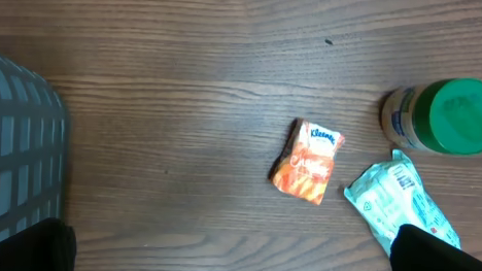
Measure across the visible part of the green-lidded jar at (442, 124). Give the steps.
Real span ~ 6.1 cm
Edges: (442, 80), (442, 153)
Span in the image = 153 - 80 = 73 px
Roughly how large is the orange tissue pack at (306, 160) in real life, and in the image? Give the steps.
Real span ~ 7.2 cm
Edges: (294, 195), (319, 126)
Span in the image = sqrt((319 - 294)**2 + (195 - 126)**2) = 73 px
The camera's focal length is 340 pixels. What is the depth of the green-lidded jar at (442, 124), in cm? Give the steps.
Depth = focal length * real span / span in the image = 340 * 6.1 / 73 = 28.4 cm
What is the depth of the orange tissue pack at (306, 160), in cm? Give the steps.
Depth = focal length * real span / span in the image = 340 * 7.2 / 73 = 33.5 cm
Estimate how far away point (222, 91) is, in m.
0.35
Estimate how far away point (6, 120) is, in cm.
21.6
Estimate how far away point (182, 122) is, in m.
0.35
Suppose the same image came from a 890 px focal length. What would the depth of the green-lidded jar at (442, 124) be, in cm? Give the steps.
Depth = focal length * real span / span in the image = 890 * 6.1 / 73 = 74.4 cm
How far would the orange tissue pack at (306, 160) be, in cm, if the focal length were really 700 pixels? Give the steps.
Depth = focal length * real span / span in the image = 700 * 7.2 / 73 = 69.0 cm
